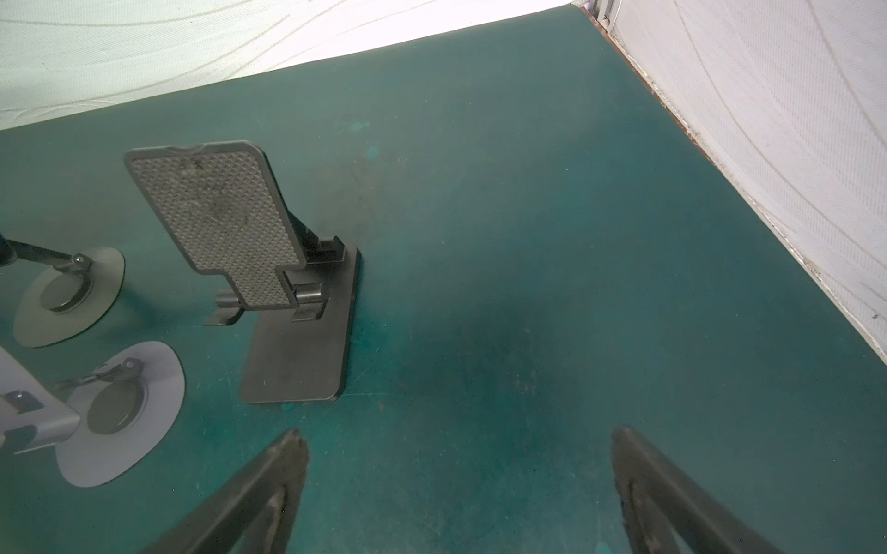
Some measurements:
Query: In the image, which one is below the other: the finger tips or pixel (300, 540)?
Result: pixel (300, 540)
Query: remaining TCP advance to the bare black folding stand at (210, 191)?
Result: 0.10m
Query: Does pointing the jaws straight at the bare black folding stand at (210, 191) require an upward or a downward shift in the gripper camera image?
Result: up
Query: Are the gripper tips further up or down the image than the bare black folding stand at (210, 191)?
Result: down
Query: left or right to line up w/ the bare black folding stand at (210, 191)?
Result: left
